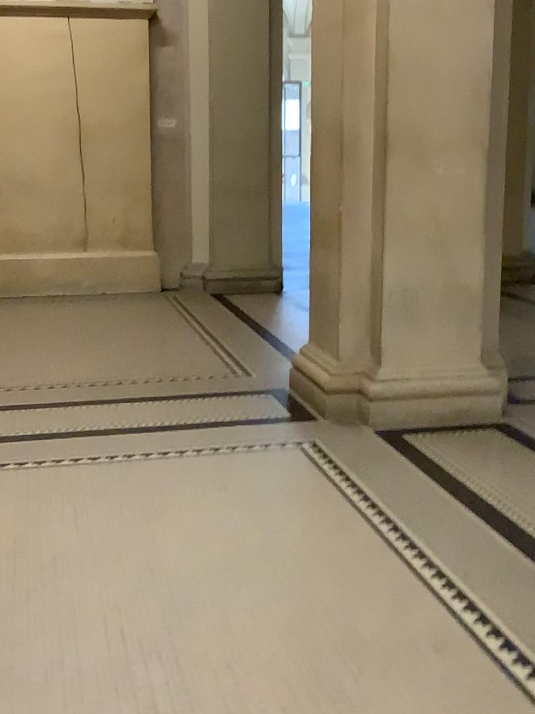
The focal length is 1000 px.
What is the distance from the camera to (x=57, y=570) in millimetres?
3337

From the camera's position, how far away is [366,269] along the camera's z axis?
4.89 metres

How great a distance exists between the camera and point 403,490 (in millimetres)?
4121

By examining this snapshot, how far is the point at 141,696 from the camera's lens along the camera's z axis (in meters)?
2.60

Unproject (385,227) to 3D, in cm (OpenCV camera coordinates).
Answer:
(58, -64, 493)

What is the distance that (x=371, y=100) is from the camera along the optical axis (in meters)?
4.71

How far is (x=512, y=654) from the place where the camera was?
2810 mm

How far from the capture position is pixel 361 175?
15.5 feet

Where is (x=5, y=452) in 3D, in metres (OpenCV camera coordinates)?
(-1.19, 0.44, 4.55)

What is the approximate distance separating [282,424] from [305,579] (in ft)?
5.77

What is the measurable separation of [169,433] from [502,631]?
2.28 meters

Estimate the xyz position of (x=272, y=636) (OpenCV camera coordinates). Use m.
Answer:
(0.01, 0.80, 2.92)

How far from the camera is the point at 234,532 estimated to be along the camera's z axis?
144 inches

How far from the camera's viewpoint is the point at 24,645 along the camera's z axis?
2.84m
